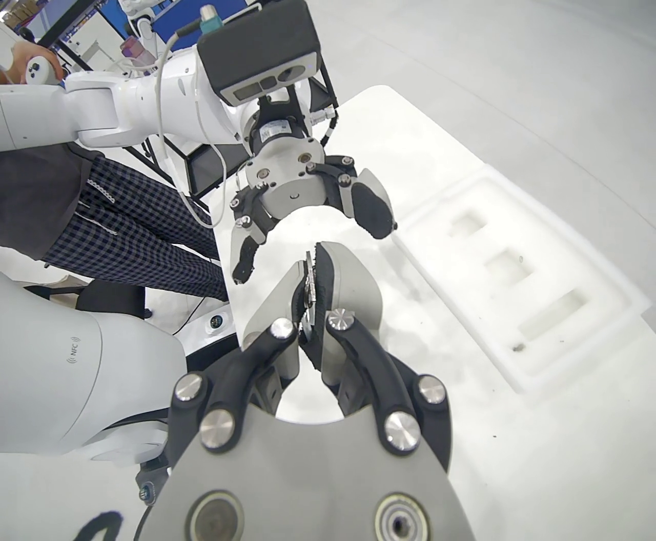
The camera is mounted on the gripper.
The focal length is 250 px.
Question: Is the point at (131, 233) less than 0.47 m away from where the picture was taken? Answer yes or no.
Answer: No

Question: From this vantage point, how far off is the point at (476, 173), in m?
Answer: 0.417 m

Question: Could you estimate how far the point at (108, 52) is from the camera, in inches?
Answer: 136.6 in

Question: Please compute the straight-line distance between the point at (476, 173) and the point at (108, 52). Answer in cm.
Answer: 564.5 cm

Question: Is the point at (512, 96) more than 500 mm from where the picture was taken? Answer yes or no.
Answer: Yes

